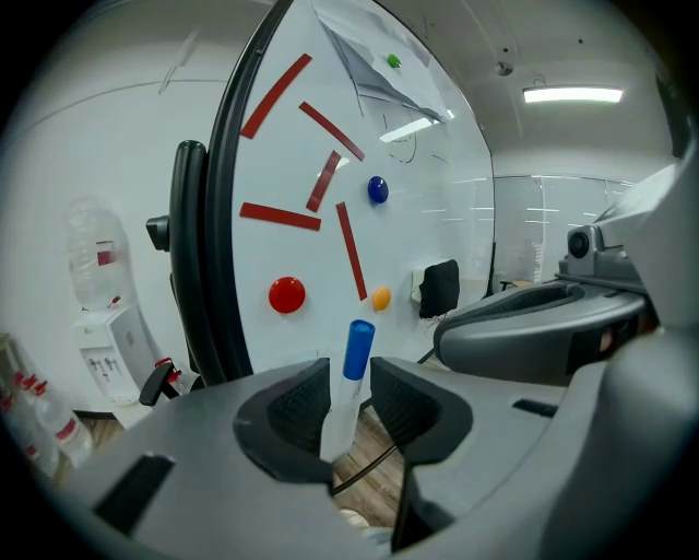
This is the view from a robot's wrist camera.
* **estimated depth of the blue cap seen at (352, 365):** 10.1cm
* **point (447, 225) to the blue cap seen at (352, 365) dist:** 32.8cm
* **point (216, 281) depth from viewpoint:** 9.4cm
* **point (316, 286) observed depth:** 14.7cm
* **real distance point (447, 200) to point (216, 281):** 38.4cm
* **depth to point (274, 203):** 11.2cm
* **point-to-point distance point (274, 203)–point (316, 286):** 7.7cm
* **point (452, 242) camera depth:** 33.4cm
